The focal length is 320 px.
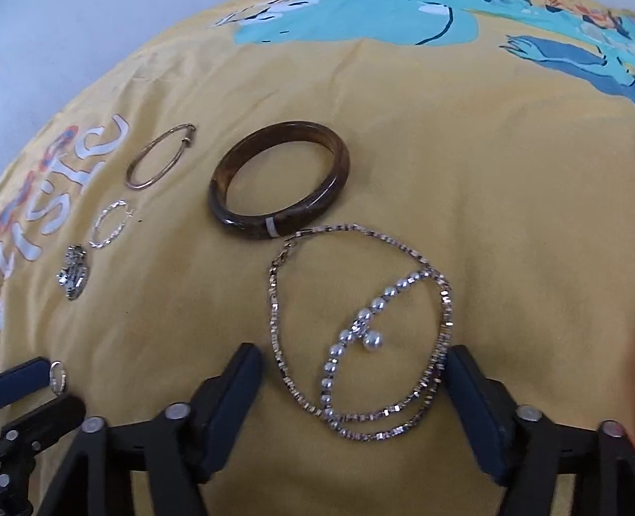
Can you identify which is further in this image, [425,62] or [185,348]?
[425,62]

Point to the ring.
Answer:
(57,374)

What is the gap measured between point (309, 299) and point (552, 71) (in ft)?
0.91

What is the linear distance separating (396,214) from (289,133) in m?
0.09

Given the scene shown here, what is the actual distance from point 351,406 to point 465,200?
0.10 meters

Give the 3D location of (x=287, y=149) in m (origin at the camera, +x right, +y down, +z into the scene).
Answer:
(-0.017, -0.060, 0.168)

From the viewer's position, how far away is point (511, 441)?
0.185ft

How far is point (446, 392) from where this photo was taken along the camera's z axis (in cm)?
9.0

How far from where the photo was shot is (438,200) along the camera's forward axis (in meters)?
0.13

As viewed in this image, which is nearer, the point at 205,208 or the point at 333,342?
the point at 333,342

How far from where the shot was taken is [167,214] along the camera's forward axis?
0.16m

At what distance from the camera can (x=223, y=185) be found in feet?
0.53

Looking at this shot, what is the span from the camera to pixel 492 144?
140 mm

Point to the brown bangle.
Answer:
(280, 180)

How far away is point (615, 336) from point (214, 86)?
330mm

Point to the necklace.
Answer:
(361,328)

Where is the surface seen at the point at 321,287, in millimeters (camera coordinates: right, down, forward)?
(2, 11, 119)

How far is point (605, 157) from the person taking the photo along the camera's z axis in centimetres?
12.1

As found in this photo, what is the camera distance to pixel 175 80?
28.7cm
